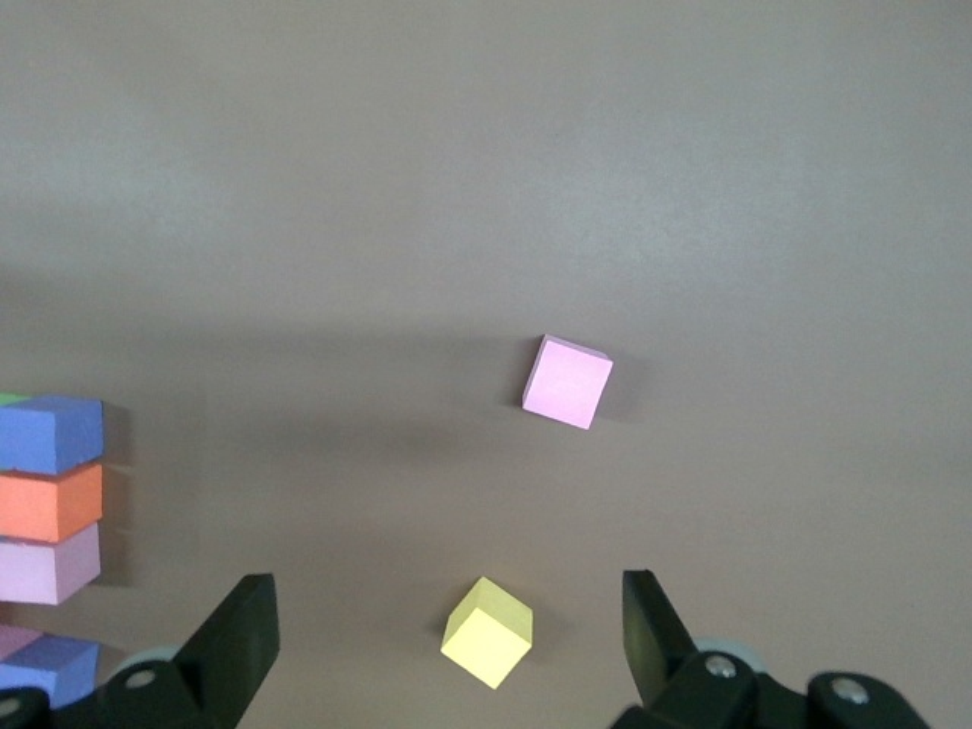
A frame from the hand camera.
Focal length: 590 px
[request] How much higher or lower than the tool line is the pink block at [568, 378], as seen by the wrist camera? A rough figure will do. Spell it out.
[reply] one centimetre up
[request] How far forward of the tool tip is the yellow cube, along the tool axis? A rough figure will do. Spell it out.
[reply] thirty-five centimetres
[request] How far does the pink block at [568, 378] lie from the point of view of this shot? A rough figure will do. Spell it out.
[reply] forty-nine centimetres
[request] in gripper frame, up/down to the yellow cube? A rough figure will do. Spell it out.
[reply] twenty-three centimetres down
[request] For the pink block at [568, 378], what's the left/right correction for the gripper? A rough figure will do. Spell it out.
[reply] eight centimetres to the right
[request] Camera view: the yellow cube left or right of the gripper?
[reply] right
